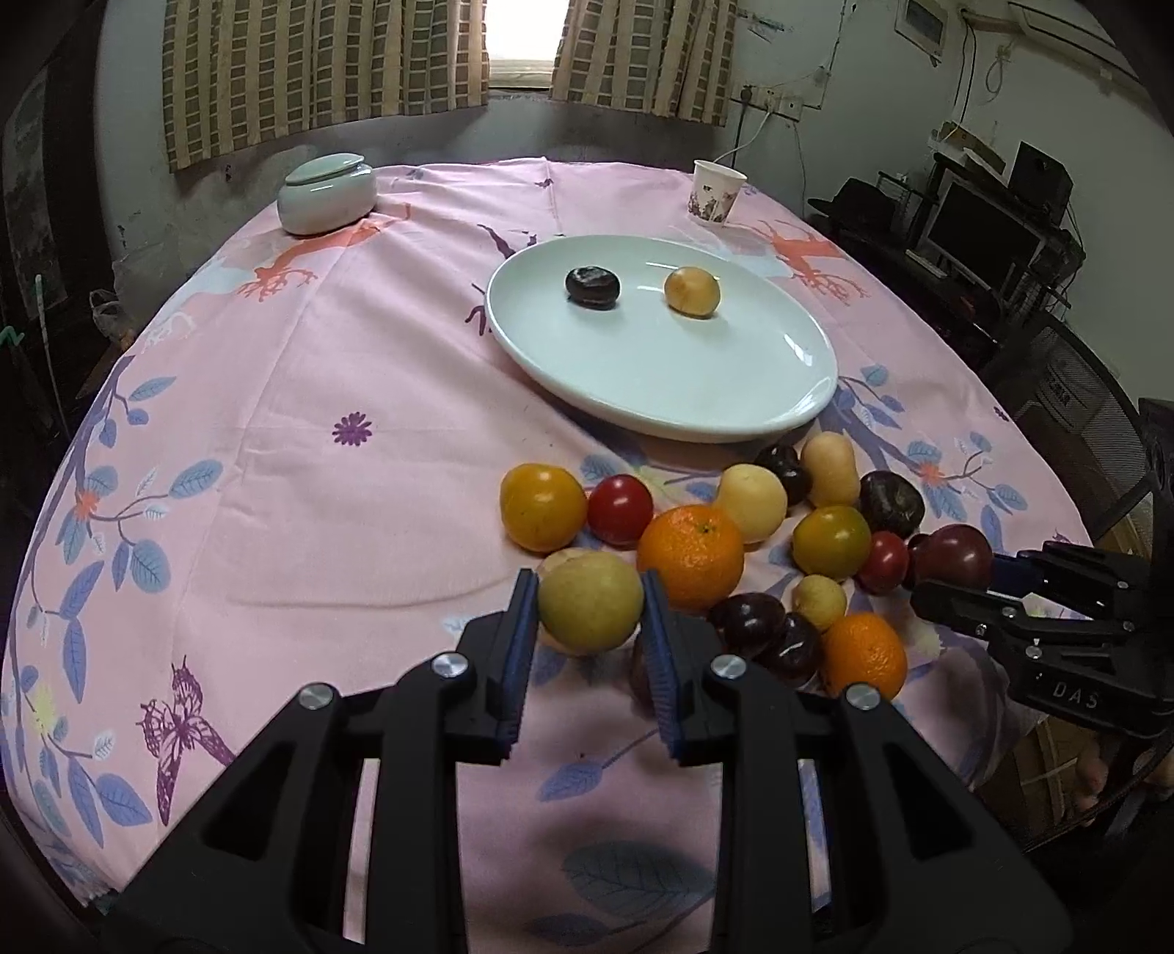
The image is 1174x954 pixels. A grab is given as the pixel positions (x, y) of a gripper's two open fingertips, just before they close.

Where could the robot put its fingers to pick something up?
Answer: [[552, 291], [631, 301]]

